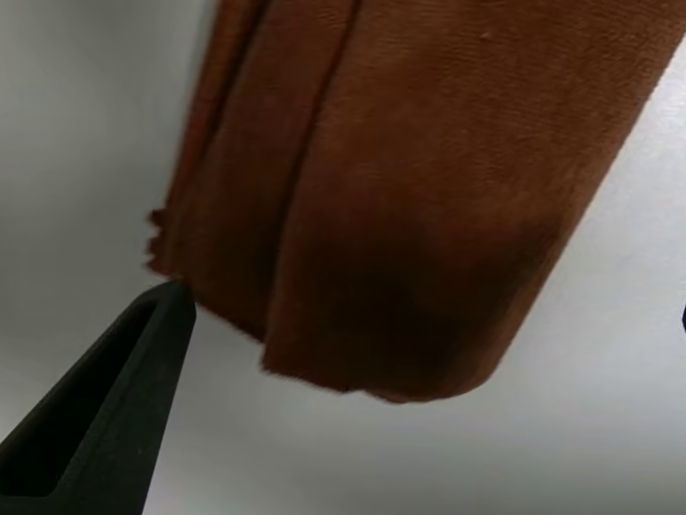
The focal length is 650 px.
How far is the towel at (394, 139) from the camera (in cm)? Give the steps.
Actual size ≈ 10.4 cm
Edge pixels: (199, 79), (590, 199)
Size in pixels = √((590 - 199)² + (199 - 79)²) = 409 px
Distance from the camera = focal length · actual size / size in pixels = 650 · 10.4 / 409 = 16.5 cm
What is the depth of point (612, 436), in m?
0.222
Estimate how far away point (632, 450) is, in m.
0.224
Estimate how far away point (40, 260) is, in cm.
20.5
